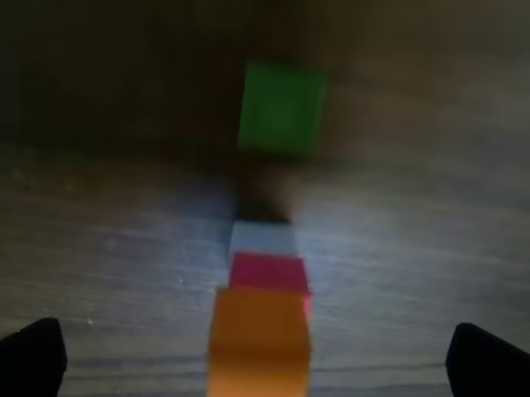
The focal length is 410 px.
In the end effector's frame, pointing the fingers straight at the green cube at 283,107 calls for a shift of 0.6 centimeters right and 4.3 centimeters up.
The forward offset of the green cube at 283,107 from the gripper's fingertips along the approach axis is 6.0 centimeters.
